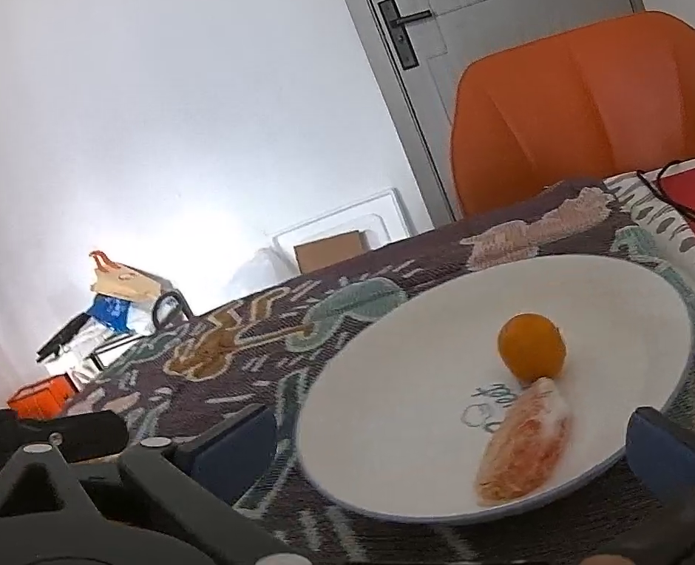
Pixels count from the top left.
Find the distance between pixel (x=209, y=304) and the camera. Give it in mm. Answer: Pixel (x=209, y=304) sits about 2108 millimetres away.
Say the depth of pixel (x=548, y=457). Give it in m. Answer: 0.216 metres.
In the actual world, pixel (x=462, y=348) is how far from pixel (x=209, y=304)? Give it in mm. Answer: Somewhere around 1881 millimetres.
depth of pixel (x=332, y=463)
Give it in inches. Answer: Roughly 10.1 inches.
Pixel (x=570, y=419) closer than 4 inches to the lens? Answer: No.
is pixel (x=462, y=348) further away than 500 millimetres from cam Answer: No.
